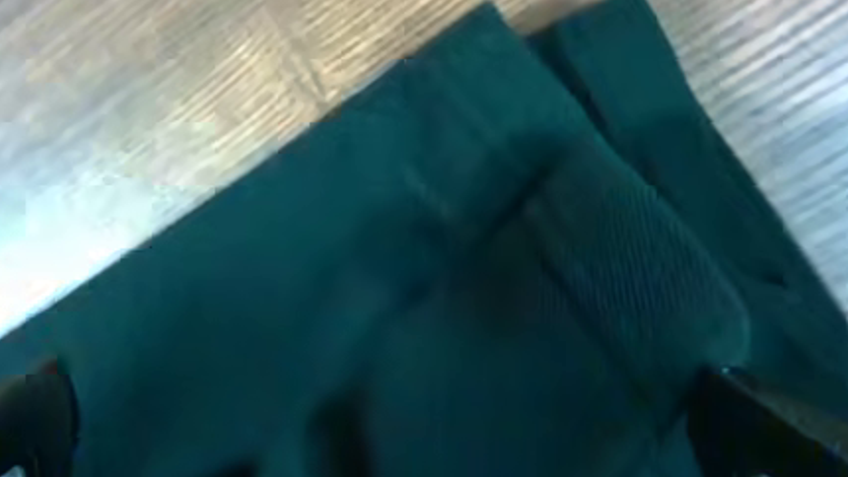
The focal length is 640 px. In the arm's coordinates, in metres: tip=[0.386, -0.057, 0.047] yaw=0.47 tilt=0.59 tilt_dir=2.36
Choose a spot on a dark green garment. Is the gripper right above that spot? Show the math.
Dark green garment: pixel (415, 332)
Going straight down, the gripper lands at: (445, 342)
Offset right in the image ≈ -0.007 m
Offset up in the image ≈ 0.001 m
Image right, in the arm's axes = (cos(yaw), sin(yaw)) = (cos(0.47), sin(0.47)) = (0.892, 0.453)
Image up, in the arm's axes = (-sin(yaw), cos(yaw)) = (-0.453, 0.892)
Move = offset right × image right + offset up × image up = -0.007 × (0.892, 0.453) + 0.001 × (-0.453, 0.892) = (-0.007, -0.002) m
Goal = tip + move = (0.386, -0.057) + (-0.007, -0.002) = (0.379, -0.059) m
Distance to move = √((-0.007)² + (-0.002)²) = 0.007 m
Lined up (within 0.02 m)? 0.007 < 0.02, so yes
